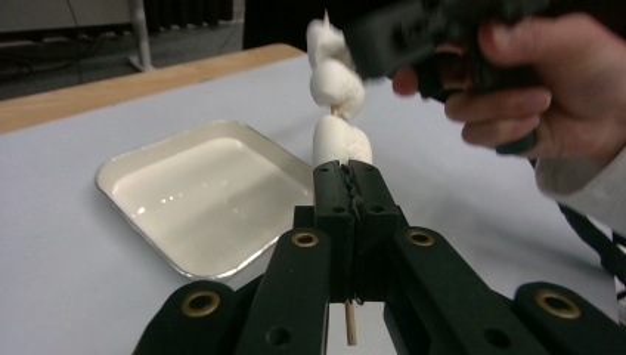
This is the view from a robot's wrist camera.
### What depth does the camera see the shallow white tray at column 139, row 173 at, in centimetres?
Looks like 28.0 centimetres.

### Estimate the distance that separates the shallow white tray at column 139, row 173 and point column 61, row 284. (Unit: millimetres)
I'd say 107 millimetres.

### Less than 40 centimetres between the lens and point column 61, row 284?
Yes

